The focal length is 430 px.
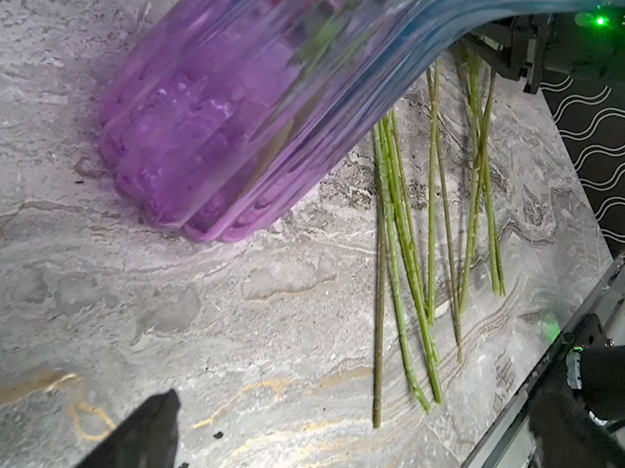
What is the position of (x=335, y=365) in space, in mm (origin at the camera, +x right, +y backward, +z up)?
(16, -276, -74)

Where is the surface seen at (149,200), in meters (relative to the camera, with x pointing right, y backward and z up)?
(-0.074, -0.209, 0.016)

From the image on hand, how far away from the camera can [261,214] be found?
0.680 ft

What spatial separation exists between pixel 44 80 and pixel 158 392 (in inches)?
5.95

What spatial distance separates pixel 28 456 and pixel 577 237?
59.0cm

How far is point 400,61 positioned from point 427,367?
24.9cm

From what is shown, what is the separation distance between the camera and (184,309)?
9.18 inches

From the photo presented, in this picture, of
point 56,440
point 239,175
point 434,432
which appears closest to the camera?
point 239,175

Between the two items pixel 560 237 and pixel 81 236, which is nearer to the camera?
pixel 81 236

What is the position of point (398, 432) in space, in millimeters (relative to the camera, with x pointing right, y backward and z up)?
(58, -292, -119)

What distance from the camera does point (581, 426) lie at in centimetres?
8.0

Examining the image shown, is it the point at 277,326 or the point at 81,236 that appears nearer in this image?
the point at 81,236

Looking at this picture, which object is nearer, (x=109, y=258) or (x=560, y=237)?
(x=109, y=258)

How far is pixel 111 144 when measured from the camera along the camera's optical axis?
20.6 centimetres

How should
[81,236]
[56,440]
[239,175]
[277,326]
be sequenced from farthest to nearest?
[277,326]
[81,236]
[56,440]
[239,175]

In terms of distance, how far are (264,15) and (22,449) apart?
0.581 feet

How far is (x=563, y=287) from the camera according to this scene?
48.3 centimetres

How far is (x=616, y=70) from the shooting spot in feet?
1.046

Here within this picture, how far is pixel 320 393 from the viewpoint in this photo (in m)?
0.266

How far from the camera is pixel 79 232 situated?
0.215 meters

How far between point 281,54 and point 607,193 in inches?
26.79

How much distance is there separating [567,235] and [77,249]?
54.0 centimetres

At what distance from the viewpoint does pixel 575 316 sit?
1.570 feet
